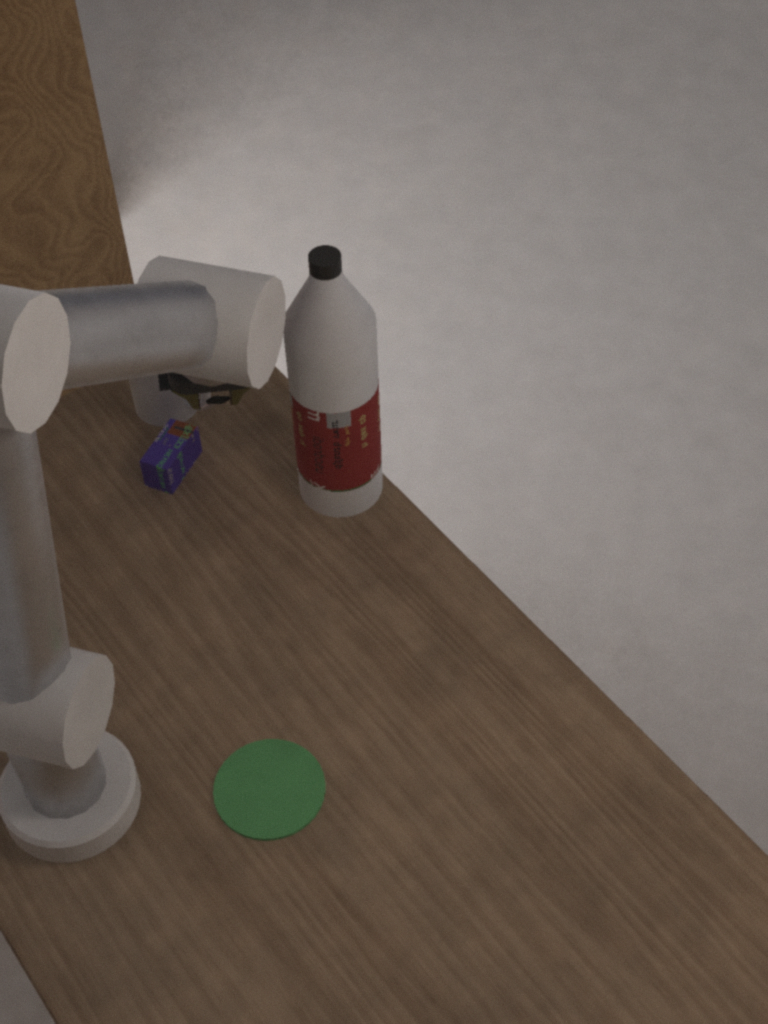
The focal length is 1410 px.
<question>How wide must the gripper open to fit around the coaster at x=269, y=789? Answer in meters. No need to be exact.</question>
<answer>0.1 m</answer>
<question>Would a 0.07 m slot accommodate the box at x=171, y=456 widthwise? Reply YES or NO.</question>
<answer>YES</answer>
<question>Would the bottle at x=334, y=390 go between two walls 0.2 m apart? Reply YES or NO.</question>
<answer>YES</answer>
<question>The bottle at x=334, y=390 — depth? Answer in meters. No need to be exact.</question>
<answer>1.3 m</answer>
